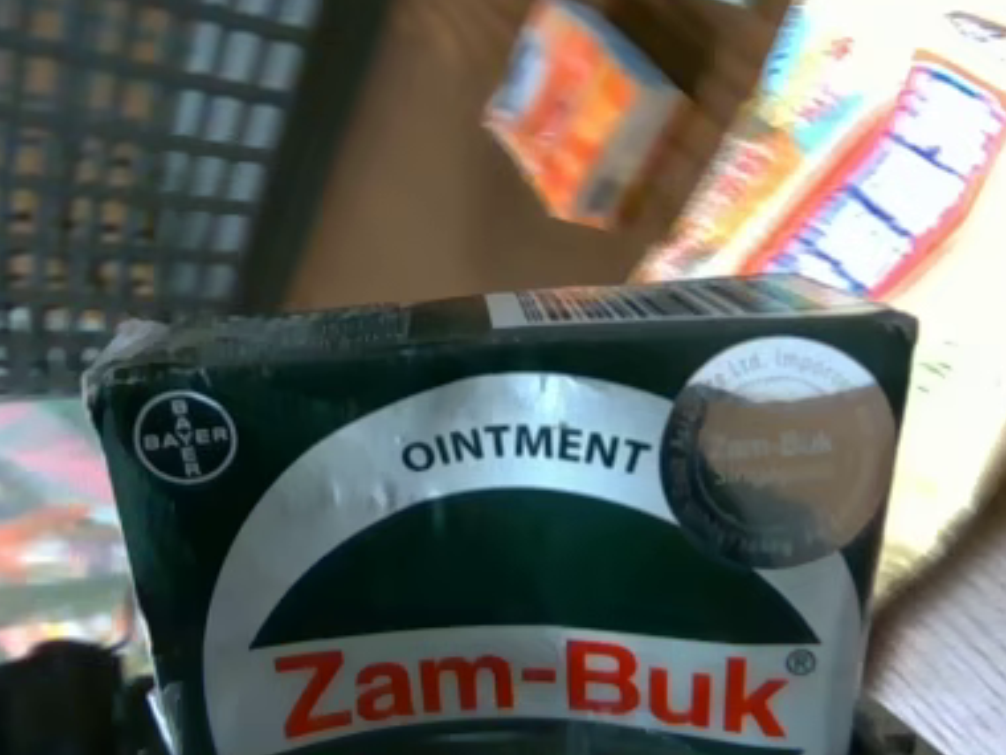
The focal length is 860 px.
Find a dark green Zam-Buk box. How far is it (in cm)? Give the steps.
Pixel: (501, 509)
Opposite edges: (141, 604), (863, 596)
Span in the image = sqrt((863 - 141)^2 + (604 - 596)^2) = 722 px
Physical span ≈ 5.7 cm
Depth = focal length * physical span / span in the image = 860 * 5.7 / 722 = 6.8 cm
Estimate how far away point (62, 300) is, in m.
0.50
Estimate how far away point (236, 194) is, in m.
0.50
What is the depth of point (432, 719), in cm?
7.0
